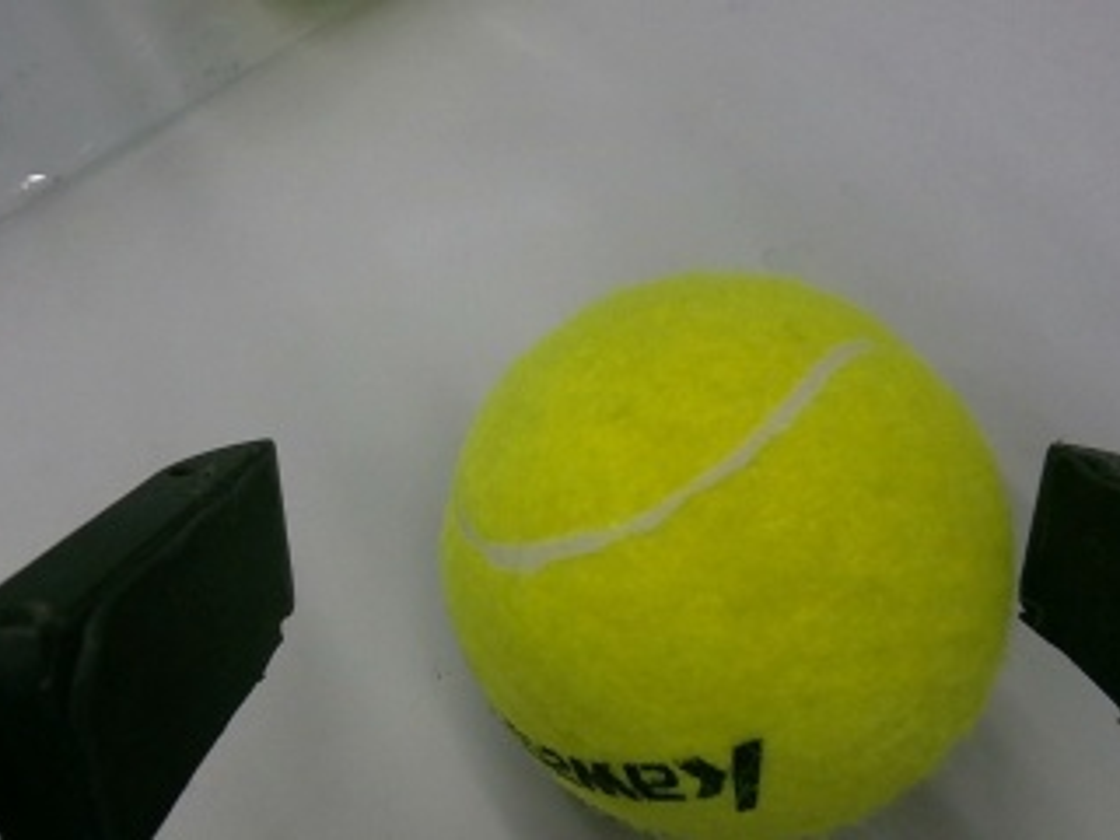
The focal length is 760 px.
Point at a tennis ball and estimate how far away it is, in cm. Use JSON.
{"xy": [726, 558], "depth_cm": 6.4}
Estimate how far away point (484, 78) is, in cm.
16.7
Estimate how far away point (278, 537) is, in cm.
8.6
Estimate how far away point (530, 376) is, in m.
0.082
